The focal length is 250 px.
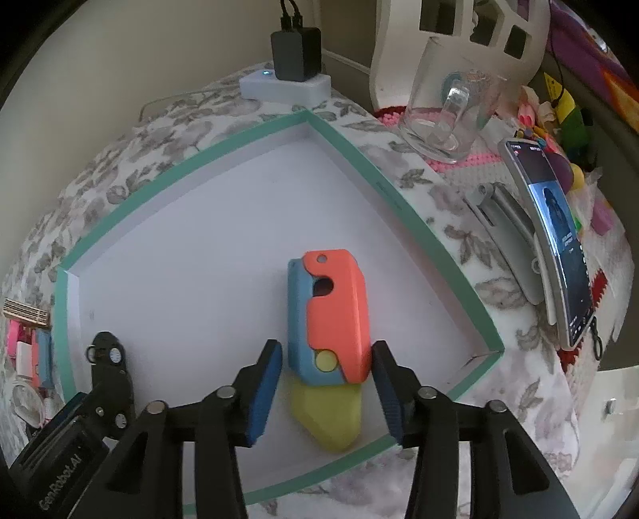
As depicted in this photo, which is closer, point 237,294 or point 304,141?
point 237,294

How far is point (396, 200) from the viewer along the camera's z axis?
0.462ft

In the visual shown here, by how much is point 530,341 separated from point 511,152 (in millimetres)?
135

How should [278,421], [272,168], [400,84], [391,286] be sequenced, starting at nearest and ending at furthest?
[278,421]
[391,286]
[272,168]
[400,84]

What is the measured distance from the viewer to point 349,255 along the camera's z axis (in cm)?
12.7

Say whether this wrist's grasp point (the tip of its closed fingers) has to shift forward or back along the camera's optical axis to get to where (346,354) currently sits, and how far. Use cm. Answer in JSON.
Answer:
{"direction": "back", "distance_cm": 2.0}

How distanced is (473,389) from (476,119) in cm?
20.9

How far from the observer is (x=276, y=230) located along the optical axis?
162mm

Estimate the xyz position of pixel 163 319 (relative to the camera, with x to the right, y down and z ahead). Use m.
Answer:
(-0.110, 0.026, 0.142)

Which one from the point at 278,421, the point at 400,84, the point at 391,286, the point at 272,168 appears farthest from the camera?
the point at 400,84

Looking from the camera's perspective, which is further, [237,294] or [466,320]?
[237,294]

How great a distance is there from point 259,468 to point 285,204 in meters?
0.176

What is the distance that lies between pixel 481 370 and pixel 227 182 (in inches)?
8.75

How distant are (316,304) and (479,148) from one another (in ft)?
0.901

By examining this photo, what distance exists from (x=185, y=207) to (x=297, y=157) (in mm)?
104

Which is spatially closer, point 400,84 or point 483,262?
point 483,262

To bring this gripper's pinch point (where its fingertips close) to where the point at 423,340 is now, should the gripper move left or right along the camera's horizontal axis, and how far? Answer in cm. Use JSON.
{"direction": "right", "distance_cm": 5.7}

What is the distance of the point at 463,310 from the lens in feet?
0.409

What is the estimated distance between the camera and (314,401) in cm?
10.8

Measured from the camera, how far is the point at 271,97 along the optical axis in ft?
0.759

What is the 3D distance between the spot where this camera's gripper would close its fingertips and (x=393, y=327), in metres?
0.040

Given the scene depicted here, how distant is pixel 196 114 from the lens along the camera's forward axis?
24.4cm

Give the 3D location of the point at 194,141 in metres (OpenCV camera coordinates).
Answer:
(-0.147, -0.159, 0.218)

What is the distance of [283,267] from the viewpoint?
0.152 m

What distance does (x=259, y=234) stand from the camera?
16.2 centimetres

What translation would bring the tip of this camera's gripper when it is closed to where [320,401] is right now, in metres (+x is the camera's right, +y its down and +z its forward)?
(-0.003, 0.021, -0.021)

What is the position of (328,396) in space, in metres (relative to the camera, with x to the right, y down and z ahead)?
(0.002, 0.055, 0.109)
